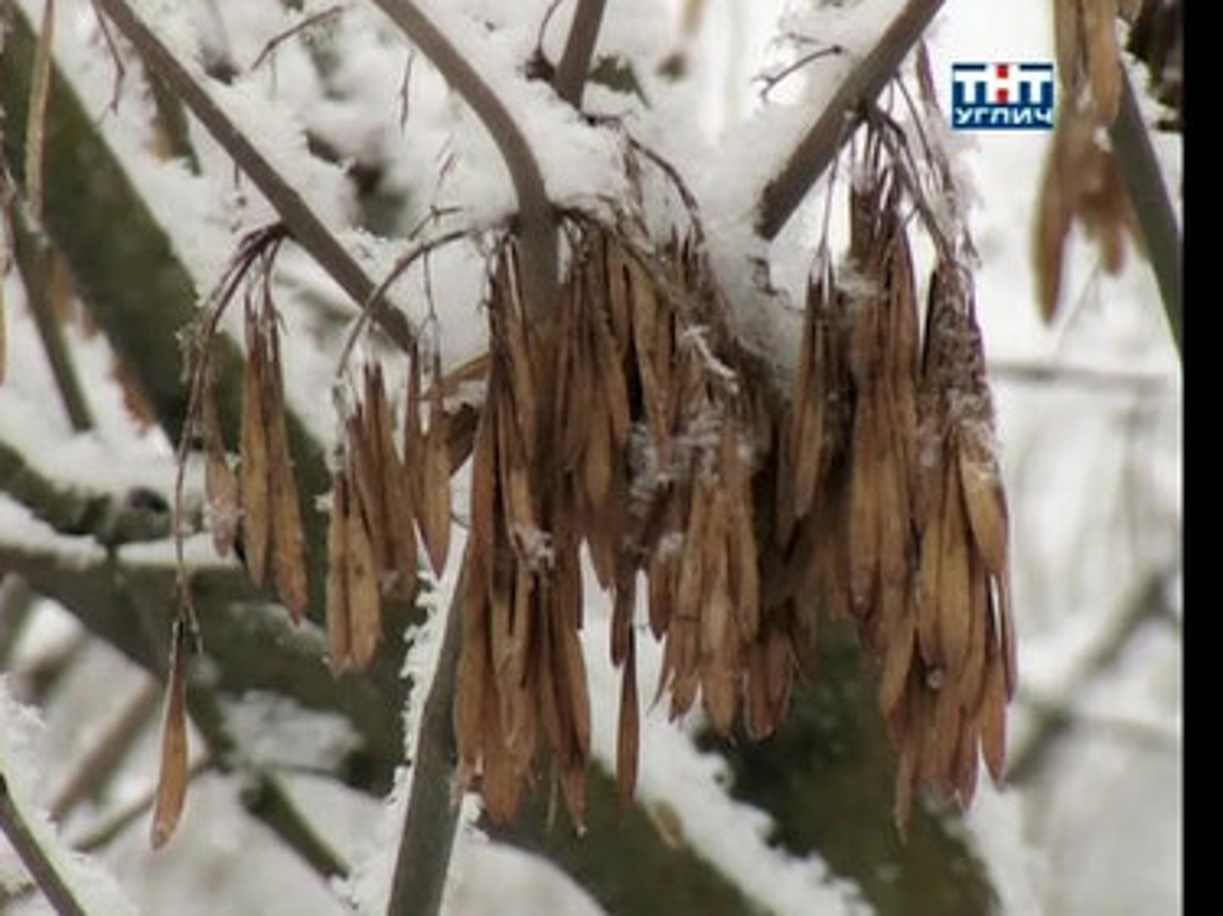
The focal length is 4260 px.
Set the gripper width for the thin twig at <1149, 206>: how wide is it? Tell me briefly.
Just about 8 millimetres.
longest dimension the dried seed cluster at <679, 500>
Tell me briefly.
130 millimetres, roughly.
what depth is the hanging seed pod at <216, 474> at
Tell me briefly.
The depth is 733 millimetres.
